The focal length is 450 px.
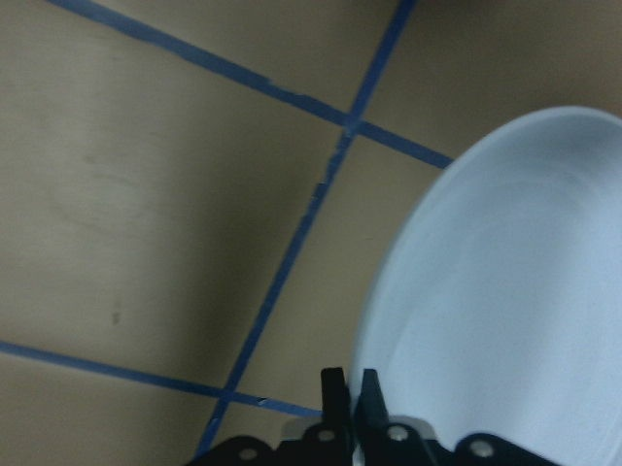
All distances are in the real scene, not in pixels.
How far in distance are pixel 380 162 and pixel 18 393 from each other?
32.6cm

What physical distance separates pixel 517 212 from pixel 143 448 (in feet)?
1.164

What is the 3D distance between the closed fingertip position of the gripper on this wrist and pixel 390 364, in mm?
30

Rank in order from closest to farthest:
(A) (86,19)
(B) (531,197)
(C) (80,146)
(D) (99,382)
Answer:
(B) (531,197) < (A) (86,19) < (C) (80,146) < (D) (99,382)

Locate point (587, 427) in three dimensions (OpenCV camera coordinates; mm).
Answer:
(135, 95, 222)

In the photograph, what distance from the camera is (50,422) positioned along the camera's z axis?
1.174 ft

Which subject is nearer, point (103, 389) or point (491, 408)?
point (491, 408)

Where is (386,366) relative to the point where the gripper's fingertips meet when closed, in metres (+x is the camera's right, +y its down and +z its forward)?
(0.017, -0.004, 0.022)

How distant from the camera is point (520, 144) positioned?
7.06 inches

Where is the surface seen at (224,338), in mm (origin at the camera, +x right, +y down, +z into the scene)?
(-71, 82, 358)

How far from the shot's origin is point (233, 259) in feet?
1.098

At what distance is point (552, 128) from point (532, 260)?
59mm

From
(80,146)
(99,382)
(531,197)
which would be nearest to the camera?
(531,197)

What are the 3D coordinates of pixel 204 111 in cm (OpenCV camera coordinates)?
(-7.1, -8.1, 29.3)

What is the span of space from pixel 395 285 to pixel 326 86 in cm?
17.0

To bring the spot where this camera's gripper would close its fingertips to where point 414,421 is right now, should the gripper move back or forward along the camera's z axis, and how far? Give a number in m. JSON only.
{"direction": "back", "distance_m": 0.036}

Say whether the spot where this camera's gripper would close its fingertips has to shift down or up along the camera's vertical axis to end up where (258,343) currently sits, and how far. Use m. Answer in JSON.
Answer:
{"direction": "down", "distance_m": 0.030}

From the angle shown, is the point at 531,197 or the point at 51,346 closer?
the point at 531,197

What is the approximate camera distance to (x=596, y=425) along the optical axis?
0.223 metres

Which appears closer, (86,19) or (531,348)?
(531,348)

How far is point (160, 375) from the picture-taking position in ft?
1.182

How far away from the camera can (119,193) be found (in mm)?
303

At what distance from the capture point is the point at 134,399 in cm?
36.4

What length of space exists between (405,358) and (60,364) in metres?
0.281

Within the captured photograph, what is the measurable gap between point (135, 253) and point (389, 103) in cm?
20.7

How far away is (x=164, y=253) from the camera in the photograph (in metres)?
0.324

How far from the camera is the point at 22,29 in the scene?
0.855ft
